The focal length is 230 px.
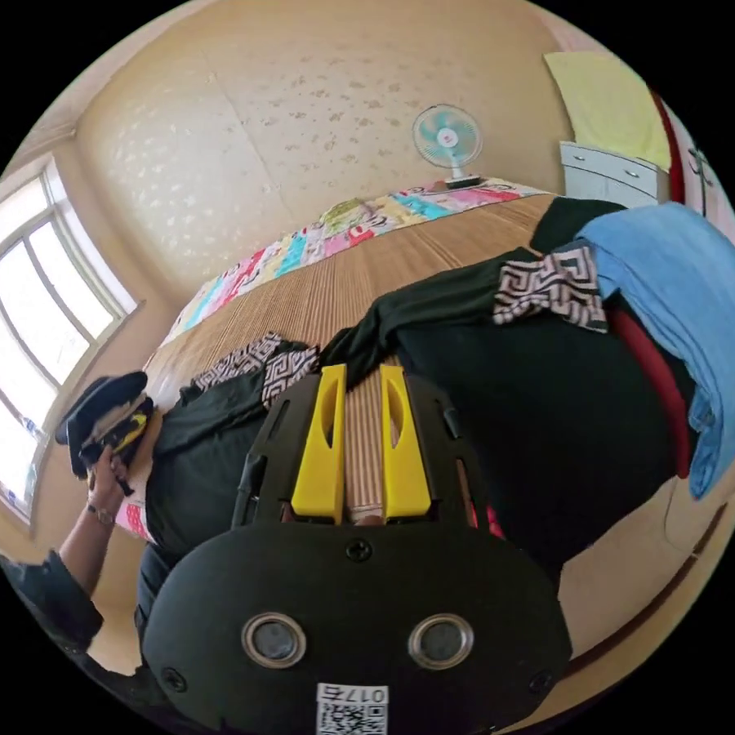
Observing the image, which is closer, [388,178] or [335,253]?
[335,253]

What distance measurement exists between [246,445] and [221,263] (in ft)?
7.398

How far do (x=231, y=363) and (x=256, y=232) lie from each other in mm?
1728

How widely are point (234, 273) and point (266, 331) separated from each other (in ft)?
4.647

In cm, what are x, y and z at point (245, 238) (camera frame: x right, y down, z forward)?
(-112.4, -121.7, 177.3)

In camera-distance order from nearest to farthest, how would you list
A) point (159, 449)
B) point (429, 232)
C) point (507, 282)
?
point (507, 282)
point (159, 449)
point (429, 232)

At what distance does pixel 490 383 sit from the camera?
261mm

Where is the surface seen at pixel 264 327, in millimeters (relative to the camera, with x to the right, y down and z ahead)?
(-378, -147, 787)

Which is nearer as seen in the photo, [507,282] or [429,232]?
[507,282]

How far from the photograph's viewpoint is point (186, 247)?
170.0 cm

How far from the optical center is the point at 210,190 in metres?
1.389

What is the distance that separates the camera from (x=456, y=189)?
4.080 feet

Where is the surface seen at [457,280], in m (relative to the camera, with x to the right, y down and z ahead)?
(0.162, -0.155, 0.379)

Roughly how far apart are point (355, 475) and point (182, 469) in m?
0.475

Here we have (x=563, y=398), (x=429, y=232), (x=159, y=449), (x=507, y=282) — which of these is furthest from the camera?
(x=429, y=232)

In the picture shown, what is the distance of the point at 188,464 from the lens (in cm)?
44.0

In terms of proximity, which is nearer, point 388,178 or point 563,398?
point 563,398

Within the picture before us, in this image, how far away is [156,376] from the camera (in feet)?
3.254

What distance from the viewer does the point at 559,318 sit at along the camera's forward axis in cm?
25.6

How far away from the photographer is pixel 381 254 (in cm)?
83.4

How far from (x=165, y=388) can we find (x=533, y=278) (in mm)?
1353

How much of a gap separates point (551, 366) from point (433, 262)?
0.538 m

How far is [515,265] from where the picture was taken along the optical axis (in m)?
0.321
